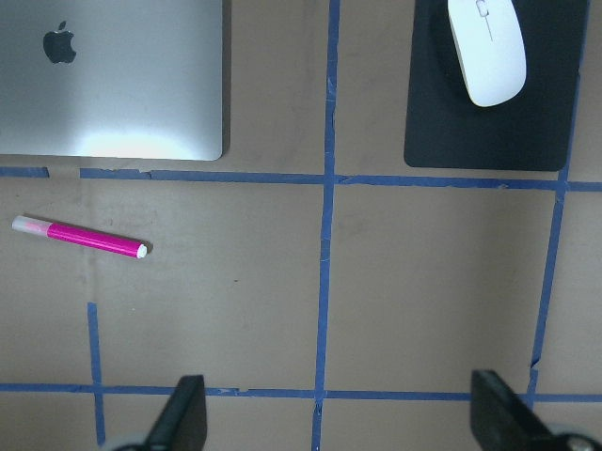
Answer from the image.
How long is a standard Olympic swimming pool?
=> 50 metres
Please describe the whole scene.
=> A brownish-grey work surface is divided into a grid by blue lines. A closed silver laptop is at the top left with a pink marker below it, and a white mouse rests on a black pad at the top right. Two dark gripper fingers reach in from the bottom edge.
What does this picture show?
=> It shows a tabletop marked with blue lines, with a silver Apple laptop, a pink marker, and a white mouse on a black pad, seen from above a gripper.
I want to know how far the mouse located at (486, 52) is from the camera. Report lengths in metres. Leave out the unit.
=> 0.396
please estimate depth for the pen located at (80, 236)
Report lengths in metres. Leave out the unit.
=> 0.439
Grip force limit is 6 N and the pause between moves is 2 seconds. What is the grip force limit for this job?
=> The grip force limit is 6 N.
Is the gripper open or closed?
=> The gripper is open.
